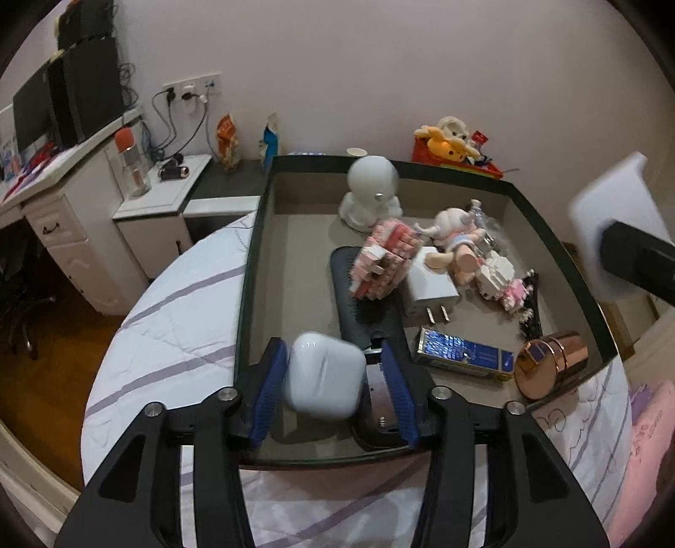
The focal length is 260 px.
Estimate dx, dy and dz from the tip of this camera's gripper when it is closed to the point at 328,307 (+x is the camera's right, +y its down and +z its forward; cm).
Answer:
(-0.2, -1.4, 5.4)

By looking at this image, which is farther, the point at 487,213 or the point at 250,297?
the point at 487,213

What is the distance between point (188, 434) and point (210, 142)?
3.628 ft

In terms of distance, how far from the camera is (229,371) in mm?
150

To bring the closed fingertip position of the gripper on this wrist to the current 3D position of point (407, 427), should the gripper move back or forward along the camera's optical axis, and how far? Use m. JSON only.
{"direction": "back", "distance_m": 0.061}

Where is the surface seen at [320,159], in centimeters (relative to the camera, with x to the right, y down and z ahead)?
(-1.0, -10.7, 22.0)

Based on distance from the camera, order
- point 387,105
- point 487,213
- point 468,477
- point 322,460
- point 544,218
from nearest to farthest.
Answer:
point 468,477 → point 322,460 → point 487,213 → point 387,105 → point 544,218

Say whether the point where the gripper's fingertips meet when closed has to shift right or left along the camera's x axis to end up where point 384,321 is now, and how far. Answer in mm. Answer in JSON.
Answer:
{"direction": "right", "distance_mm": 34}

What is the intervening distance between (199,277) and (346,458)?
0.174 meters

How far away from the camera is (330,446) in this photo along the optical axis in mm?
125

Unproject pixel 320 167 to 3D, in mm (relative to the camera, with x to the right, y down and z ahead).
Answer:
(-10, -102, 226)

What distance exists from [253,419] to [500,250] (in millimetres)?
259

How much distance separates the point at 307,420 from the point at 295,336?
0.057 m

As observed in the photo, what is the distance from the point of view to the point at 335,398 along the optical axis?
10.9 centimetres

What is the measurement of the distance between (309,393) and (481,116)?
48.13 inches

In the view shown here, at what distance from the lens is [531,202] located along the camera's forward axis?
1169 millimetres

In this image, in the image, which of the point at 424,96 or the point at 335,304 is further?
the point at 424,96

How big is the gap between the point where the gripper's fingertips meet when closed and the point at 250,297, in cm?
4.9

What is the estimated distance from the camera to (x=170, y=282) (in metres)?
0.188

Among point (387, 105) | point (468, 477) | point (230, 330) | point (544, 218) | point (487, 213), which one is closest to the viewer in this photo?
point (468, 477)

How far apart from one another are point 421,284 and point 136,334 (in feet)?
0.708

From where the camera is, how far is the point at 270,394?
87 mm

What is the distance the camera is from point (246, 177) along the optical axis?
861 mm

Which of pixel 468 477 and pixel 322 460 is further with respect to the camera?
pixel 322 460

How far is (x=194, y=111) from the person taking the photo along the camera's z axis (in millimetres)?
752

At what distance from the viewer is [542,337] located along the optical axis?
13.9 cm

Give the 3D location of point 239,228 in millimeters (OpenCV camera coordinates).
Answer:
(-87, -46, 234)
